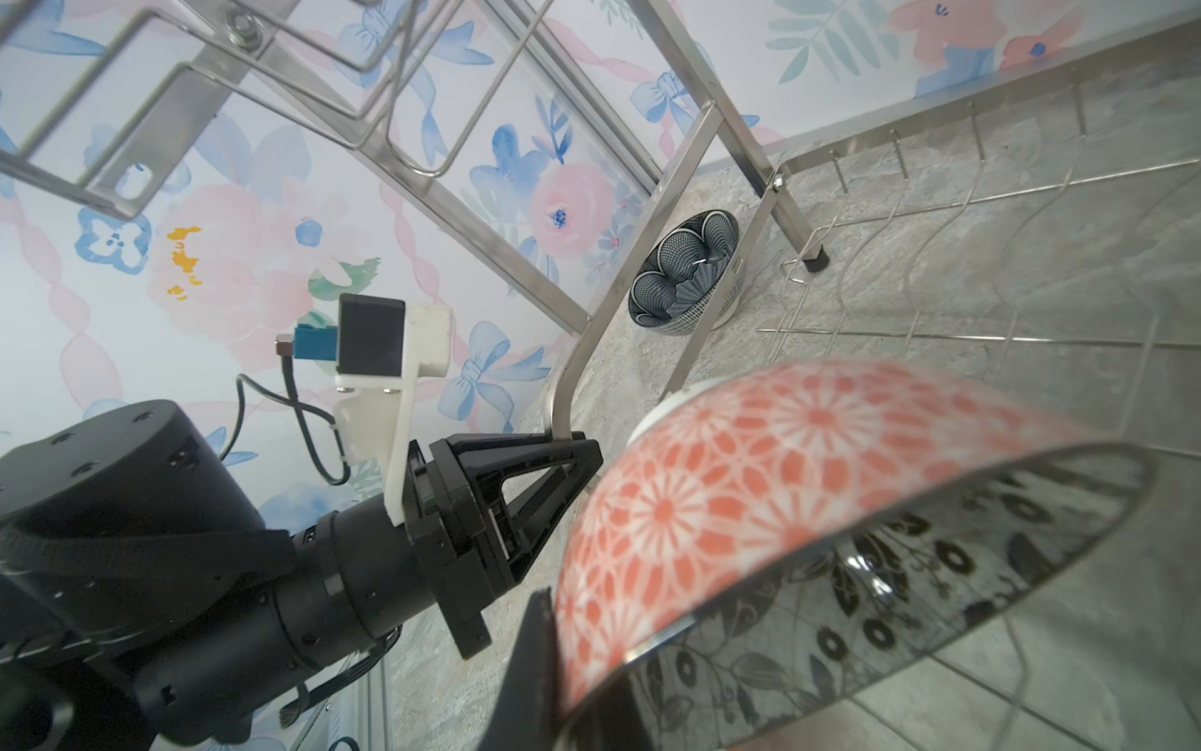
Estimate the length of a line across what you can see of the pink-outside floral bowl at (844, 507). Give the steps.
True size: about 7.4 cm
Edge pixels: (560, 654), (1035, 410)
Apparent size = sqrt((1035 - 560)^2 + (654 - 410)^2) = 534 px
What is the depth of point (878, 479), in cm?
4.9
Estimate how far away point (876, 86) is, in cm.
37.3
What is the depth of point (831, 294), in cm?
30.8
